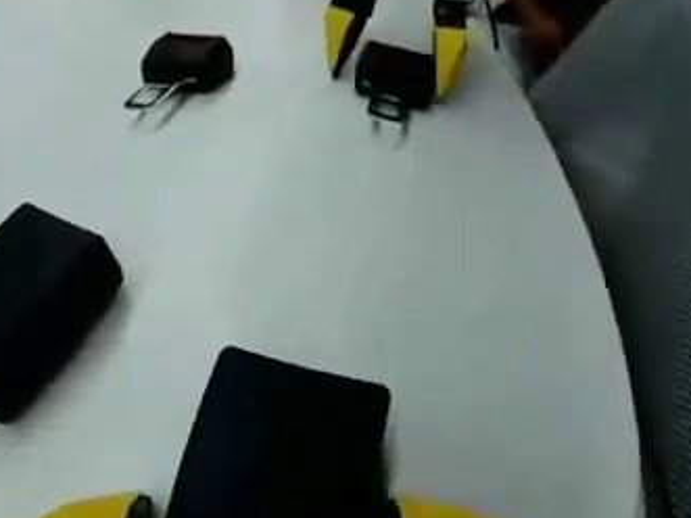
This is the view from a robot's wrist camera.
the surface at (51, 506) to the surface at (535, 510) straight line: 16 cm
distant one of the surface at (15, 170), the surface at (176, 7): The surface at (176, 7)
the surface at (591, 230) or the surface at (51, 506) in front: The surface at (51, 506)
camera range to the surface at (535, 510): 13 cm
